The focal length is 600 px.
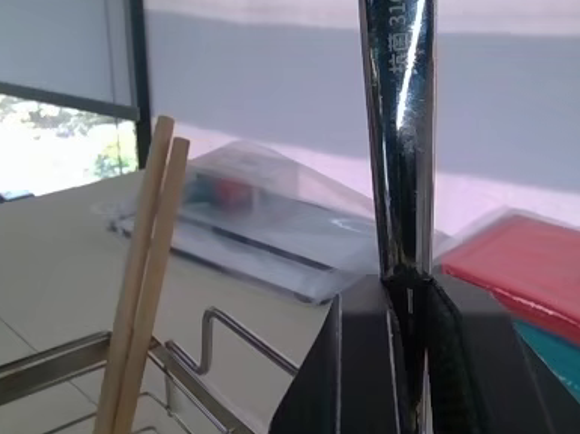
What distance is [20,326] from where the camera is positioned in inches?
20.37

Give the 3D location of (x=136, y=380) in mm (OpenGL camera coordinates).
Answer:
(-67, -72, -258)

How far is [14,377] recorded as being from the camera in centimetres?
23.6

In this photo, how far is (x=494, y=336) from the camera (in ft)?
0.239

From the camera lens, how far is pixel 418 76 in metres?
0.089

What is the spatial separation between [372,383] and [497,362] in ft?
0.051

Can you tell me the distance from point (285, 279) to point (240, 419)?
0.371 metres

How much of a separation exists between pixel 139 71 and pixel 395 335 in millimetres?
1104

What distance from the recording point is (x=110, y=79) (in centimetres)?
115.5

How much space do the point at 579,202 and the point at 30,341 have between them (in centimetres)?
59.0

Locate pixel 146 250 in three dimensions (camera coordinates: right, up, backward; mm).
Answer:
(-63, -15, -263)

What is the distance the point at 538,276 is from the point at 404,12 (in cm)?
40.3

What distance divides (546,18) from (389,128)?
2.130ft

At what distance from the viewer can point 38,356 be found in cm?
24.3

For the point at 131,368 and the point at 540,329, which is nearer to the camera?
the point at 131,368

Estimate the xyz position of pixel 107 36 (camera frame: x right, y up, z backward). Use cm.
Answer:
(-33.6, 33.2, -112.5)

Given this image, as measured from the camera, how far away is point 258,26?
0.912 metres

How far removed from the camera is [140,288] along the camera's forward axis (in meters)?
0.262

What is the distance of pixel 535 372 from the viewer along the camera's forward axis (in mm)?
67
